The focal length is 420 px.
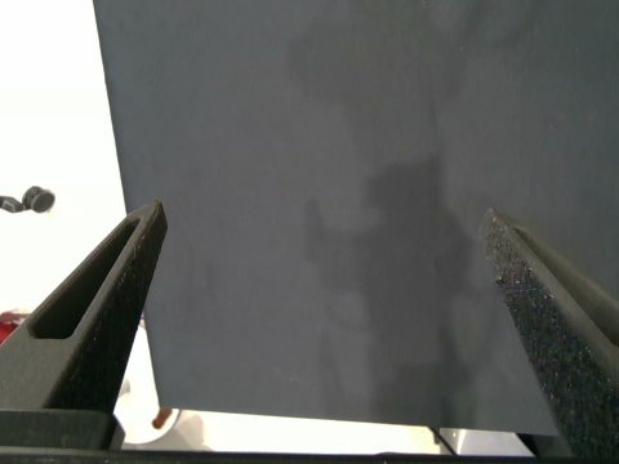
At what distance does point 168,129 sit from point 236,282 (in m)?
0.15

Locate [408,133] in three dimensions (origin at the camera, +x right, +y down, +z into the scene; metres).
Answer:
(0.074, -0.075, 0.321)

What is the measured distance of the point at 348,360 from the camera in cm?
36.1

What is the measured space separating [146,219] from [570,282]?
0.10 m

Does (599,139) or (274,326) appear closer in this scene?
(599,139)

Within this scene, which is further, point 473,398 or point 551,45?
point 473,398

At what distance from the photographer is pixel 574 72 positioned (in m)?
0.29

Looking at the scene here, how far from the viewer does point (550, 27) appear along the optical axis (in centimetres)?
29.1

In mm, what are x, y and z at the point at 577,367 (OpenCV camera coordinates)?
(52, 27, 84)

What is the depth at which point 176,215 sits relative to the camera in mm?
373

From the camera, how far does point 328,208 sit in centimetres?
34.4

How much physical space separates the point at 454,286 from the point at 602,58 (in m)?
0.18

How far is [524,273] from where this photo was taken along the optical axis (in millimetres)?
104

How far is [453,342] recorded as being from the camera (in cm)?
34.0

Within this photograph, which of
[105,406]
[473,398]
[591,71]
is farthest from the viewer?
[473,398]

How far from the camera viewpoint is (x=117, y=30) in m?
0.35

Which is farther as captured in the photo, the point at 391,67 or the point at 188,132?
the point at 188,132

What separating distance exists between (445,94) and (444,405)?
24.7cm

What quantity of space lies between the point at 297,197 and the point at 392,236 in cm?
8.3

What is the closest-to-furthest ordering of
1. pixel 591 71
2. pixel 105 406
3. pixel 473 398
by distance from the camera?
pixel 105 406 → pixel 591 71 → pixel 473 398

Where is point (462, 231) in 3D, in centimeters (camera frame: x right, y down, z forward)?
(11.6, -0.1, 32.5)

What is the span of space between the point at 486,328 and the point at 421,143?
152 mm

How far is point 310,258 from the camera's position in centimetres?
35.4
